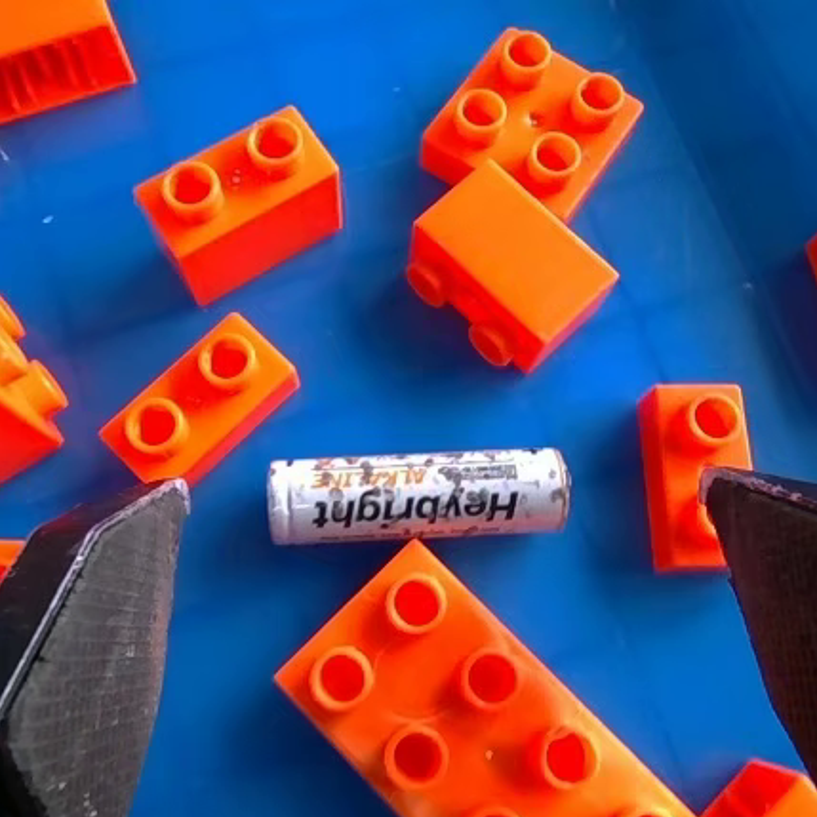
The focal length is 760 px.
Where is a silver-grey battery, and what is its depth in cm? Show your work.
Location: (416, 496)
Edge pixels: (266, 503), (571, 488)
Apparent size = sqrt((571 - 266)^2 + (503 - 488)^2) = 305 px
Physical size ≈ 4.9 cm
Distance = focal length * physical size / apparent size = 760 * 4.9 / 305 = 12.2 cm
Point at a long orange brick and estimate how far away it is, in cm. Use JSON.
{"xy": [488, 732], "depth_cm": 11.2}
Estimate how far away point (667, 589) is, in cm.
13.2
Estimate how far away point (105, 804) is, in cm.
6.9
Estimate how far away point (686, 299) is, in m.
0.147
